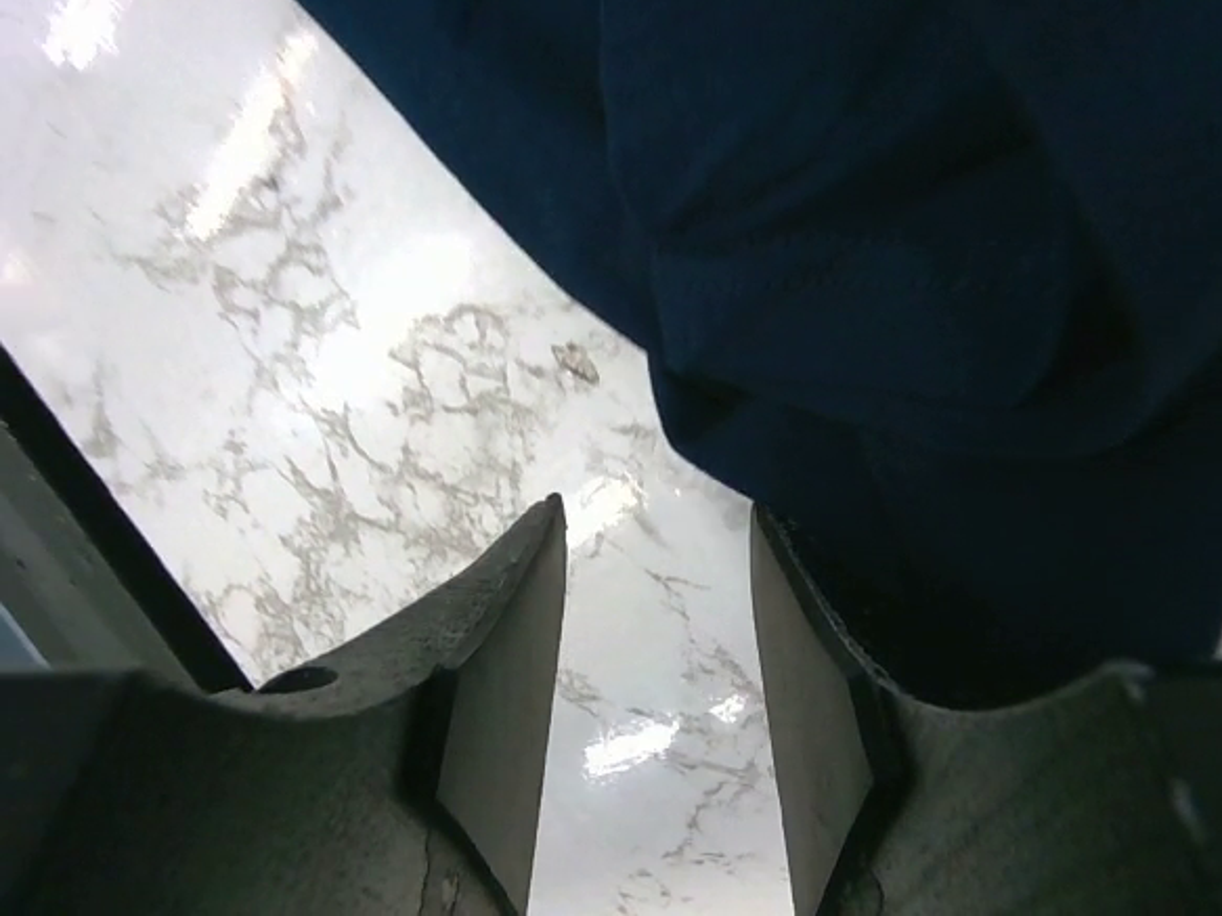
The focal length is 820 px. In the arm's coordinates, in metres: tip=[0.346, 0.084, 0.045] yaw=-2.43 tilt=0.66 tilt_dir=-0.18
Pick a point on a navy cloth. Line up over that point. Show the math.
Navy cloth: at (948, 202)
Going straight down, the gripper lands at: (695, 490)
Error right in the image ~ 0.044 m
Error up in the image ~ 0.060 m
Image right, in the arm's axes = (cos(yaw), sin(yaw)) = (cos(-2.43), sin(-2.43)) = (-0.757, -0.653)
Image up, in the arm's axes = (-sin(yaw), cos(yaw)) = (0.653, -0.757)
Move = error right * image right + error up * image up = 0.044 * (-0.757, -0.653) + 0.060 * (0.653, -0.757) = (0.006, -0.074) m
Goal = tip + move = (0.346, 0.084) + (0.006, -0.074) = (0.352, 0.010) m
Distance to move = sqrt(0.006**2 + (-0.074)**2) = 0.074 m
Lined up before the move (within 0.02 m)? 0.074 >= 0.02, so no
